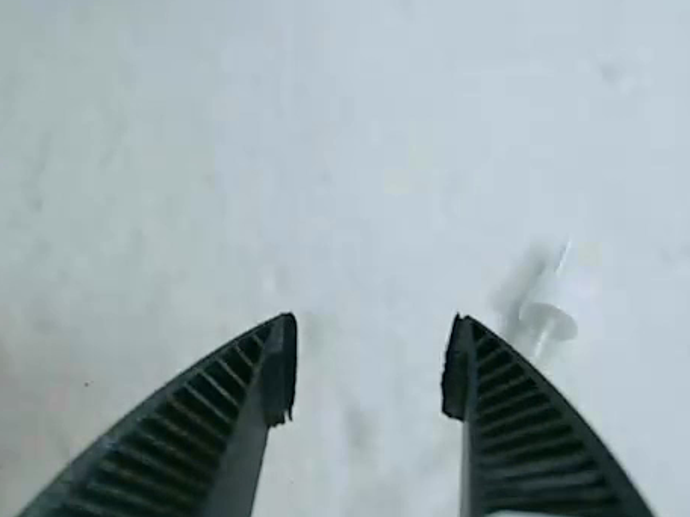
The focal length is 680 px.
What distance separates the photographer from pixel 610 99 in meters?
0.379

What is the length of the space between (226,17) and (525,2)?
0.180 m

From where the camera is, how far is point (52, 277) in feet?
0.855

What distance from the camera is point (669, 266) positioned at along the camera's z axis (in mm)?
330

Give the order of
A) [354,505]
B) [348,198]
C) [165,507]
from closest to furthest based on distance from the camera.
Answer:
[165,507] → [354,505] → [348,198]

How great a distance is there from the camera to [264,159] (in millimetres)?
309

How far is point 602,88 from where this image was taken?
0.382 metres

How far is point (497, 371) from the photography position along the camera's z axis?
11.7 cm

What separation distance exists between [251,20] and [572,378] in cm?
23.7

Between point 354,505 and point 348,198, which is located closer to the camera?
point 354,505

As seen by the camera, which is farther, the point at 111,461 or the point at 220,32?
the point at 220,32

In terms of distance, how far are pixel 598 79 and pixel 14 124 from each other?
30.3 cm

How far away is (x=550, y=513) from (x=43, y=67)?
0.304 metres

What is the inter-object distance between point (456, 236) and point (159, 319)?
0.135 metres

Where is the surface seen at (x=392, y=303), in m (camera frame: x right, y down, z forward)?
(0.020, 0.019, 0.285)

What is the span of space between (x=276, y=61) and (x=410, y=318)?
15.1cm

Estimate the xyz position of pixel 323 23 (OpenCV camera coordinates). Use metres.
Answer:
(-0.012, -0.126, 0.363)

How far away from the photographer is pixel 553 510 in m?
0.085

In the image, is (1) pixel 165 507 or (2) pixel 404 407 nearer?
(1) pixel 165 507

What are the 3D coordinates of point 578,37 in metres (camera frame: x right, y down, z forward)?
(0.137, -0.130, 0.399)

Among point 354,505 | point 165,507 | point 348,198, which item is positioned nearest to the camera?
point 165,507

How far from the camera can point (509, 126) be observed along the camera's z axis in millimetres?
352

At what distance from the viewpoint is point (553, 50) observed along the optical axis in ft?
1.276
